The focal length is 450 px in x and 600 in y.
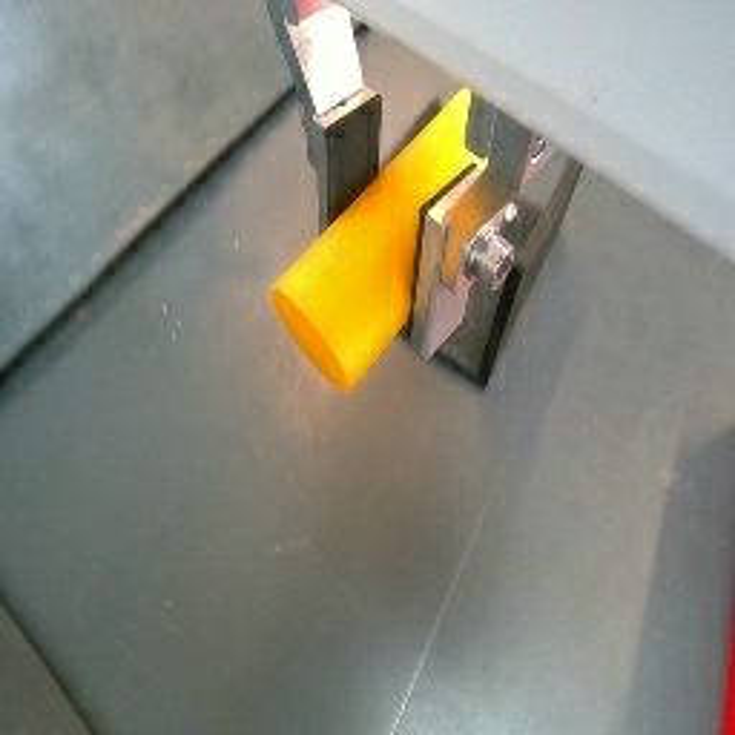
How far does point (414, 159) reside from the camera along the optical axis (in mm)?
147

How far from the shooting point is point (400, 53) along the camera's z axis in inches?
15.86

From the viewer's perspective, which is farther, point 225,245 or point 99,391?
point 225,245

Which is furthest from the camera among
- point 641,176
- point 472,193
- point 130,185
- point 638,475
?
point 130,185

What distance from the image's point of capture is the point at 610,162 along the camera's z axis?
6.4 centimetres

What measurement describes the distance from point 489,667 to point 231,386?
0.169 metres

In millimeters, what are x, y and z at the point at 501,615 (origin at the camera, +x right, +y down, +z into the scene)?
(65, 84, 204)

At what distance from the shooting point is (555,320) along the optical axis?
277mm

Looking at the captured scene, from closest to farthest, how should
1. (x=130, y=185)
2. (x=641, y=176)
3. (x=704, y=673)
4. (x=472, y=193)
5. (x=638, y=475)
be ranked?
(x=641, y=176) → (x=472, y=193) → (x=704, y=673) → (x=638, y=475) → (x=130, y=185)

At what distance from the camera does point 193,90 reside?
1.039 feet

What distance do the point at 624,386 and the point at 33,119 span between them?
363 millimetres

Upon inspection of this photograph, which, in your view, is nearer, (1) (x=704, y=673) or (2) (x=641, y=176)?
(2) (x=641, y=176)

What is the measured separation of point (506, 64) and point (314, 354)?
0.282 ft

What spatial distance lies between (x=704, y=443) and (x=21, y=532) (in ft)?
1.167

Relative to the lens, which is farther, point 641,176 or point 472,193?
point 472,193

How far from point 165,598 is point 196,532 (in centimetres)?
2.6

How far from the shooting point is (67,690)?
190 millimetres

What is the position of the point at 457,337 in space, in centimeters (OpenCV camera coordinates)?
(5.8, -1.4, 26.2)

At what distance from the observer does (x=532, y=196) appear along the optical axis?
1.059 feet

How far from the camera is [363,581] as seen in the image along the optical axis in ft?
0.691

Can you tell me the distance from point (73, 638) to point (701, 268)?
15.53 inches

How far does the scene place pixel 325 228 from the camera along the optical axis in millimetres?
149

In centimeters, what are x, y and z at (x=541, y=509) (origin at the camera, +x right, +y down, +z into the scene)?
(9.2, 5.3, 22.6)
